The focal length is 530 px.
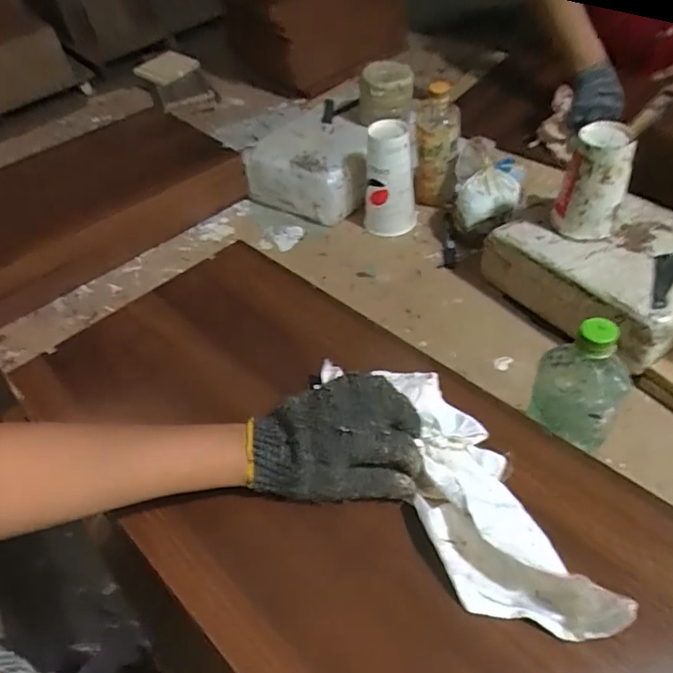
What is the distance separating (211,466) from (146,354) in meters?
0.249

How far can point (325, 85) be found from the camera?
1.038 meters

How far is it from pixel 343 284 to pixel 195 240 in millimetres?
278

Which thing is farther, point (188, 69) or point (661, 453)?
point (188, 69)

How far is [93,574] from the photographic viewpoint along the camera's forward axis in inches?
52.28

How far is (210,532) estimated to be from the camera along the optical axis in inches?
17.04

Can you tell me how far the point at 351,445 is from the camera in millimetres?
421

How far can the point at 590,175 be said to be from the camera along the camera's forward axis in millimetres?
614

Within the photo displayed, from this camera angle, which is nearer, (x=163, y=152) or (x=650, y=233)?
(x=650, y=233)

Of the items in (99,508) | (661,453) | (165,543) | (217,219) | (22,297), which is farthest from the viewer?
(217,219)

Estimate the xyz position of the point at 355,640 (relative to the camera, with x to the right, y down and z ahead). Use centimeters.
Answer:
(1.3, 21.6, 37.7)

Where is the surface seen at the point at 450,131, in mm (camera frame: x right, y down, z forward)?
(166, -298, 774)

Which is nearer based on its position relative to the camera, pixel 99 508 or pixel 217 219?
pixel 99 508

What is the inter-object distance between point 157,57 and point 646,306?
1051mm

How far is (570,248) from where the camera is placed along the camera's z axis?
0.663 m

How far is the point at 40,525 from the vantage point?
1.208 feet

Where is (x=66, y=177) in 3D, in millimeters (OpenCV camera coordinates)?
(-425, -251, 837)

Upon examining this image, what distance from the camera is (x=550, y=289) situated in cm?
66.5

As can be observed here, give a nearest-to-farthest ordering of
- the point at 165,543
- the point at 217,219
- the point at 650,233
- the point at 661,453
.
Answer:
the point at 165,543 → the point at 661,453 → the point at 650,233 → the point at 217,219

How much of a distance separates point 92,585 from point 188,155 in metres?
1.092

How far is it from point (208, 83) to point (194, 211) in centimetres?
50.9

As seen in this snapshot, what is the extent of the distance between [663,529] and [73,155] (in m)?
0.874

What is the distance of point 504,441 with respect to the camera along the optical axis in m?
0.474
